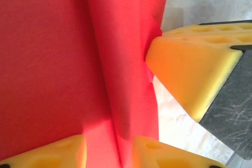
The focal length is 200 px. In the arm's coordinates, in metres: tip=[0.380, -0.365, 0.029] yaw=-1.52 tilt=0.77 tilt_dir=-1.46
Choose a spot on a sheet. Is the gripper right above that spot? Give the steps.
Sheet: at (15, 50)
Where the gripper would land: (101, 138)
Gap right in the image ≈ -0.031 m
Gap up in the image ≈ 0.051 m
Image right, in the arm's axes = (cos(yaw), sin(yaw)) = (cos(-1.52), sin(-1.52)) = (0.051, -0.999)
Image up, in the arm's axes = (-sin(yaw), cos(yaw)) = (0.999, 0.051)
Move = gap right * image right + gap up * image up = -0.031 * (0.051, -0.999) + 0.051 * (0.999, 0.051) = (0.049, 0.034) m
New position = tip + move = (0.380, -0.365) + (0.049, 0.034) = (0.429, -0.331) m
Distance to move = sqrt(0.049^2 + 0.034^2) = 0.060 m
Lined up (within 0.02 m)? 0.060 >= 0.02, so no
